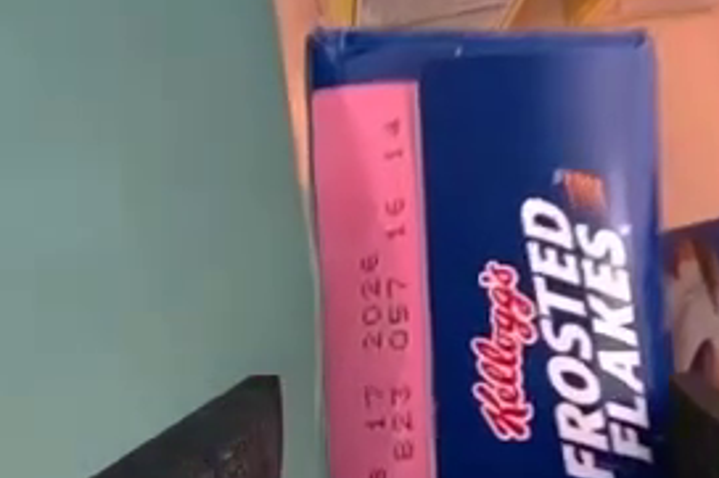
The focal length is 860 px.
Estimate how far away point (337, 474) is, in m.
0.096
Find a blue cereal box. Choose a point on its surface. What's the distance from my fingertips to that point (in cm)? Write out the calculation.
Where the fingertips would meet: pixel (494, 421), depth ≈ 10.9 cm
Blue cereal box: pixel (482, 133), depth ≈ 9.6 cm
Forward = object depth - fingertip depth = 9.6 - 10.9 = -1.3 cm
Right of the fingertips ≈ -0.3 cm
Down from the fingertips ≈ -3.4 cm
Straight-line distance = √(forward² + right² + down²) = √((-1.3)² + (-0.3)² + (-3.4)²) = 3.7 cm
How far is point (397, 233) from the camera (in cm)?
9.5
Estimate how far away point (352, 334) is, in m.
0.096
